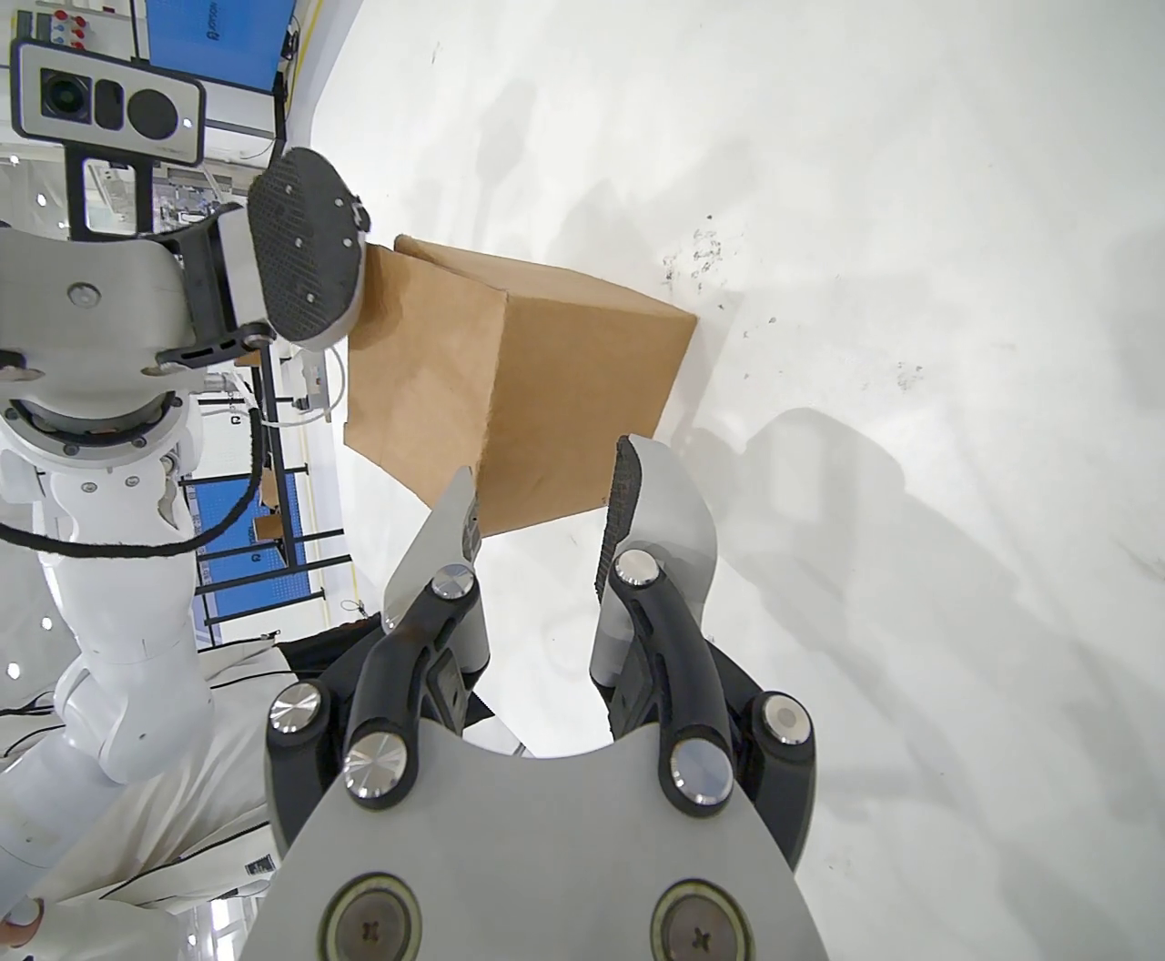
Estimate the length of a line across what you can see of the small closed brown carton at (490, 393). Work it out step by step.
True span ≈ 11.4 cm
Endpoints: (349, 361), (654, 432)
Span in pixels = √((654 − 349)² + (432 − 361)²) = 313 px
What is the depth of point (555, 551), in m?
0.24
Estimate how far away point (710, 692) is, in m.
0.07
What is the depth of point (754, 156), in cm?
12.7
